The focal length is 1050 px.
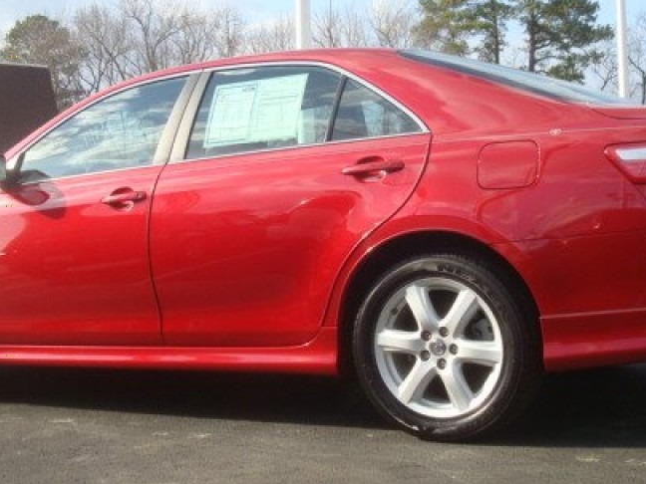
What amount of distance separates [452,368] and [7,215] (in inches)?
90.8

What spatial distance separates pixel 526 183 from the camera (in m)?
3.79

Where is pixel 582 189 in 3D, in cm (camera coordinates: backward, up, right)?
(-371, 19, 92)

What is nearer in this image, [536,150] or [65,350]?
[536,150]

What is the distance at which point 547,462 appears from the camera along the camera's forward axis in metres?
3.70

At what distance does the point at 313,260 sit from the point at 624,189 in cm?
121

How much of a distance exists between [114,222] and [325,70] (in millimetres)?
1133

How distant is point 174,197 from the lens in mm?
4433

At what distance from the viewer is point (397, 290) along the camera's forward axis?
3981 mm

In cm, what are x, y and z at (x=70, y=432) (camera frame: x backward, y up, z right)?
(-445, -81, -108)

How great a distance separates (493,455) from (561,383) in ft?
4.23

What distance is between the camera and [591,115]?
3.82 m

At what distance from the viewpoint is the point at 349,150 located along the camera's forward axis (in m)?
4.15

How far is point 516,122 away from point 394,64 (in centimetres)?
64

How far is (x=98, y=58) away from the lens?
159 ft

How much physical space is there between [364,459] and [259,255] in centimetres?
93

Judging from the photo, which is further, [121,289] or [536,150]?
[121,289]

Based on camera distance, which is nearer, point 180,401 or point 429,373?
point 429,373

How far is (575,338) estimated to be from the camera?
3745 millimetres

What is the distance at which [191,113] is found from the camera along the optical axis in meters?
4.66

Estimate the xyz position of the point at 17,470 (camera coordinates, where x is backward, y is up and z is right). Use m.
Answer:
(-3.86, -0.84, -1.13)
